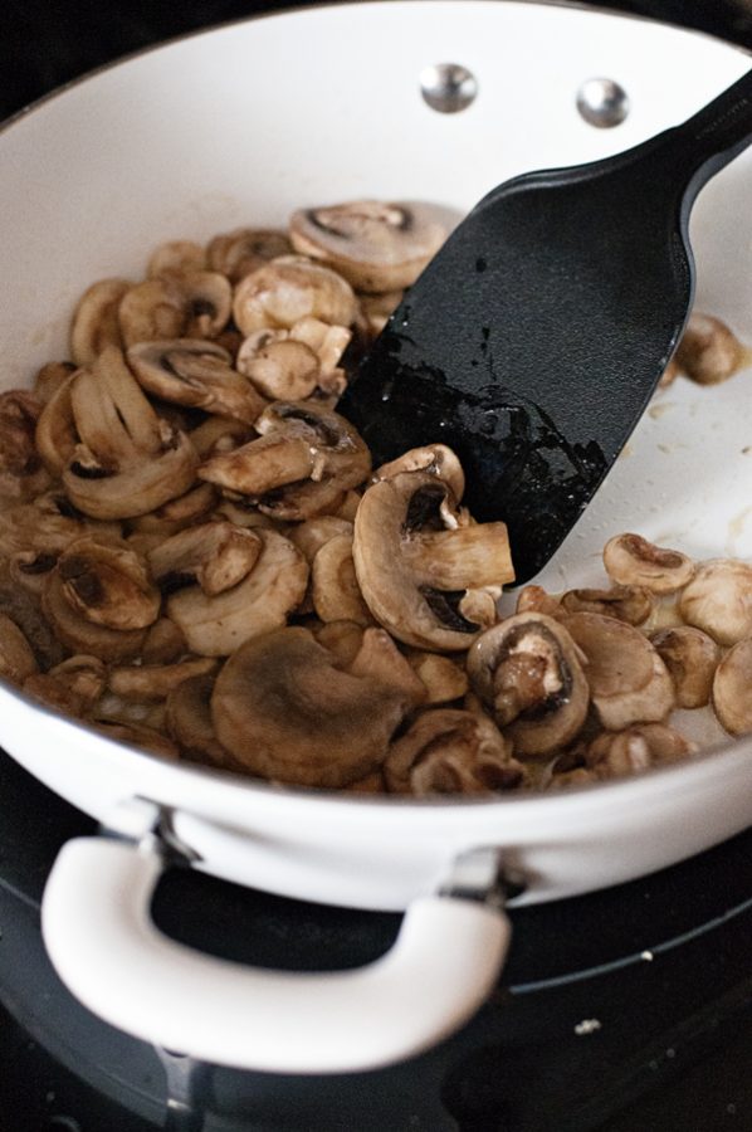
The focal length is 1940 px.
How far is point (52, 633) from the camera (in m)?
0.440
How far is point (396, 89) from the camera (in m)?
0.534
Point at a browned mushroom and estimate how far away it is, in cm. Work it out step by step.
Position in the image: (309, 708)
Endpoints: (211, 706), (408, 711)
Size in pixels = √((408 - 211)² + (711 - 706)²) = 197 px
Actual size ≈ 4.0 cm
Depth = focal length × actual size / size in pixels = 1940 × 4.0 / 197 = 39.4 cm
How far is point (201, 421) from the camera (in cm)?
49.8
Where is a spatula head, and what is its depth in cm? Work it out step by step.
Position in the image: (533, 344)
Endpoints: (465, 502), (643, 159)
Size in pixels = √((643 - 465)² + (502 - 159)²) = 386 px
Actual size ≈ 9.5 cm
Depth = focal length × actual size / size in pixels = 1940 × 9.5 / 386 = 47.7 cm
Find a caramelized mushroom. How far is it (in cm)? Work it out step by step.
Position in the image: (369, 242)
Endpoints: (289, 232), (438, 249)
Size in pixels = √((438 - 289)² + (249 - 232)²) = 150 px
Actual size ≈ 4.1 cm
Depth = focal length × actual size / size in pixels = 1940 × 4.1 / 150 = 53.0 cm
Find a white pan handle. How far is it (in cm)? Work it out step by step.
Position in the image: (249, 996)
Endpoints: (45, 943), (475, 1008)
Size in pixels = √((475 - 45)² + (1008 - 943)²) = 435 px
Actual size ≈ 7.4 cm
Depth = focal length × actual size / size in pixels = 1940 × 7.4 / 435 = 33.0 cm
